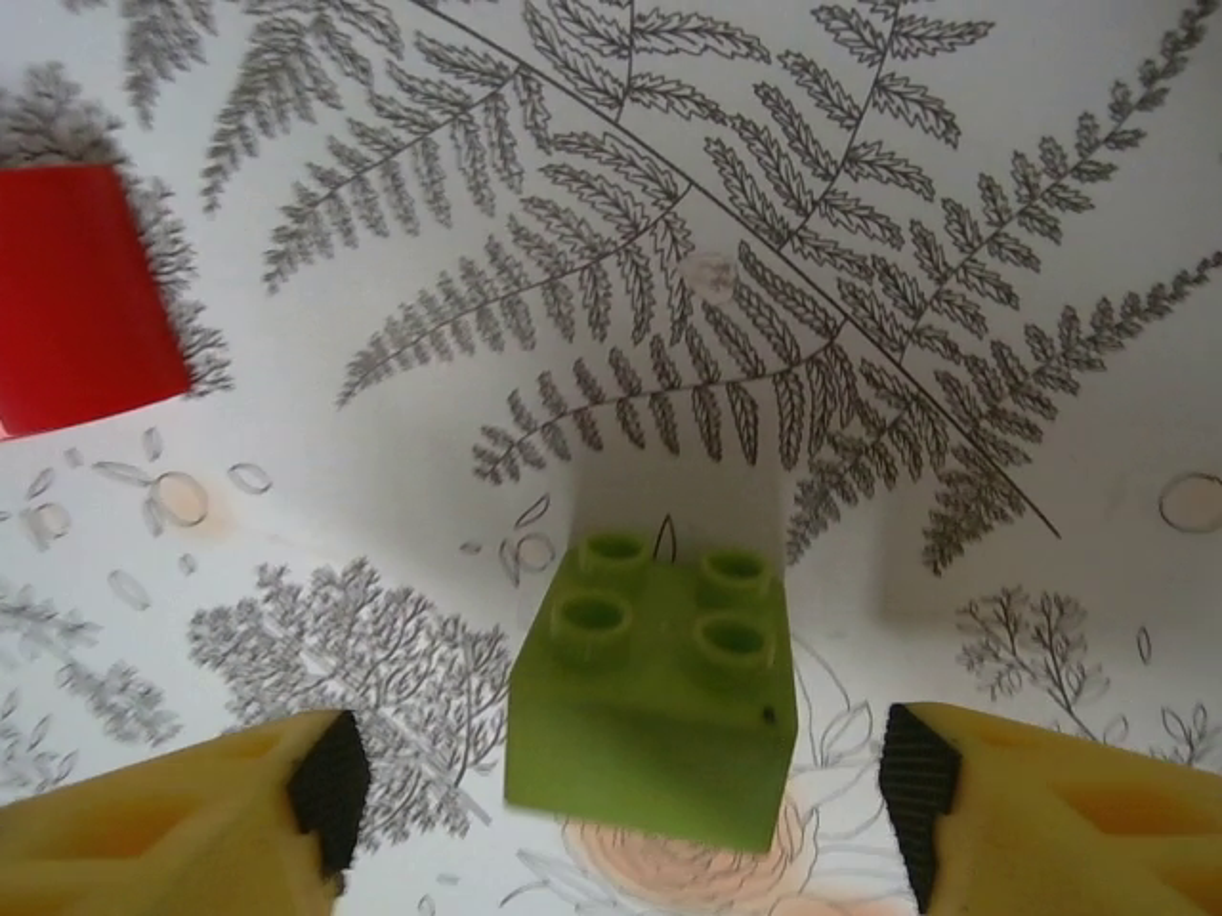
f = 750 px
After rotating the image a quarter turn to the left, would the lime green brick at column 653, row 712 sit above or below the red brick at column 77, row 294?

above

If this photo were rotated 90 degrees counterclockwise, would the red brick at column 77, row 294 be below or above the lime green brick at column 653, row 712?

below

